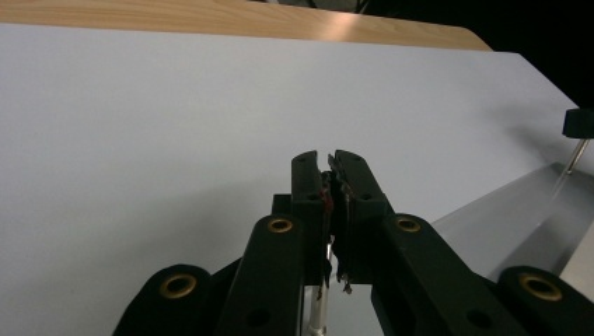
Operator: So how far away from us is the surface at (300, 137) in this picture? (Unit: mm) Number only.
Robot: 189
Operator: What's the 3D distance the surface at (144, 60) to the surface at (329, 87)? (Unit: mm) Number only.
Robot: 127
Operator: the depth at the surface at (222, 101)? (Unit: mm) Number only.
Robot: 182
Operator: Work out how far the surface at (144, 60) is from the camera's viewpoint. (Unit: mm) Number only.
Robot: 178
